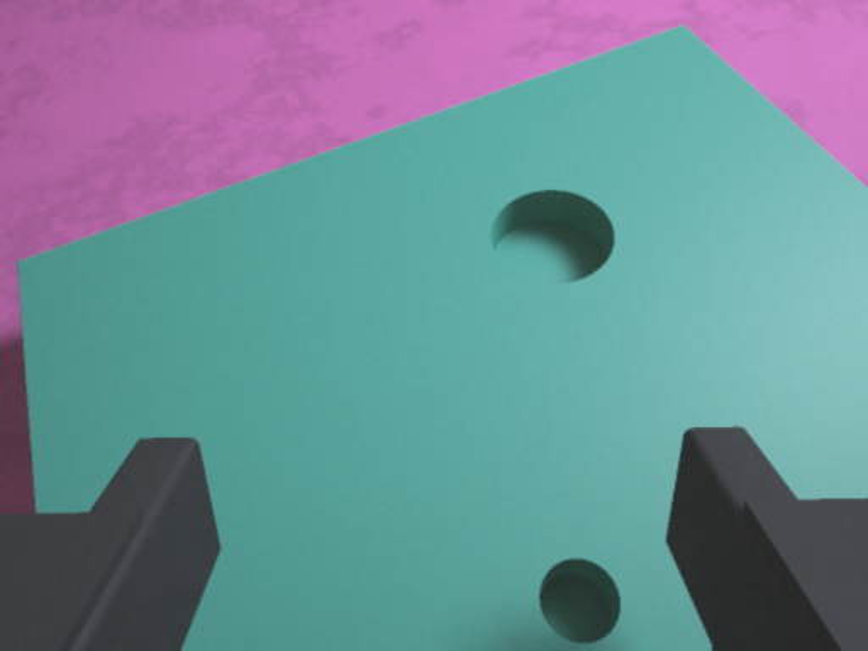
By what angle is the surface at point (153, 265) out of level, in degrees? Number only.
0
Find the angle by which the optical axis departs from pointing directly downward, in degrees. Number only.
33
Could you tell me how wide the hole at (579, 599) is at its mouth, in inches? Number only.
0.6
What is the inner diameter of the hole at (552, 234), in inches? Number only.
1.2
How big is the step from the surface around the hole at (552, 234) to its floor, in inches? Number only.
0.5
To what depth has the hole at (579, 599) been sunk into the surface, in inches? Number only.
0.5
